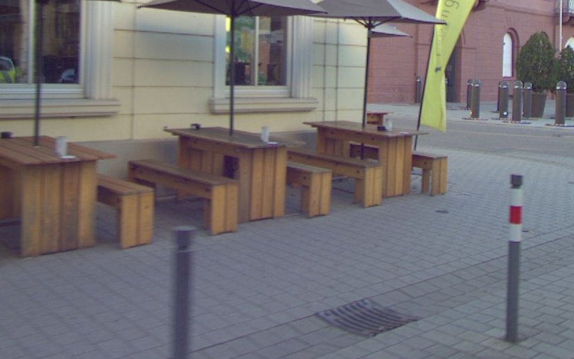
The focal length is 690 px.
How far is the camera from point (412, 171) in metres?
8.47

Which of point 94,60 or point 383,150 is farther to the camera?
point 383,150

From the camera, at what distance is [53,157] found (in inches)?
209

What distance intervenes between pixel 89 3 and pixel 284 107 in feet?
9.30

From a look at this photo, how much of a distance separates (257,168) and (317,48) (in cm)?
301

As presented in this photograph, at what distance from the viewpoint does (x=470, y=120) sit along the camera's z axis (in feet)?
68.1

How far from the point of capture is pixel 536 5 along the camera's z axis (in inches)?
1543

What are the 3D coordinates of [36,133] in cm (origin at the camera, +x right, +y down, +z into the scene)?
(-214, -38, 598)

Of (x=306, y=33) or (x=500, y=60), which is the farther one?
(x=500, y=60)

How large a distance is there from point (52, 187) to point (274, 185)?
355 centimetres

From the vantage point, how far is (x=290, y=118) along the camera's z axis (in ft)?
30.2

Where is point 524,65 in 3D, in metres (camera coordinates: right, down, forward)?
(8.75, -3.99, 24.90)

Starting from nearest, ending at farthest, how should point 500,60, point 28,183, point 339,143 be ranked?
point 28,183, point 339,143, point 500,60

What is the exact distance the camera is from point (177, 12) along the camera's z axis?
25.8 ft

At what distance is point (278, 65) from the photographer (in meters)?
9.73

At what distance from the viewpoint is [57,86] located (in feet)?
23.9

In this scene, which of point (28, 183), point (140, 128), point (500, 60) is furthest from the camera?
point (500, 60)

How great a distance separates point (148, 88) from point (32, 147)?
2046mm

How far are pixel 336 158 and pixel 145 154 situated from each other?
2.16 m

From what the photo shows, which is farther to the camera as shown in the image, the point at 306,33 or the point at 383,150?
the point at 306,33

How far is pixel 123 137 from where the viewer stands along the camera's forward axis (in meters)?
7.65

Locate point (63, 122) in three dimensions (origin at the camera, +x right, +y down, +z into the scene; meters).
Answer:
(-2.29, -0.57, 7.19)

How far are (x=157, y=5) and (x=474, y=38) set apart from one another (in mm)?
29767
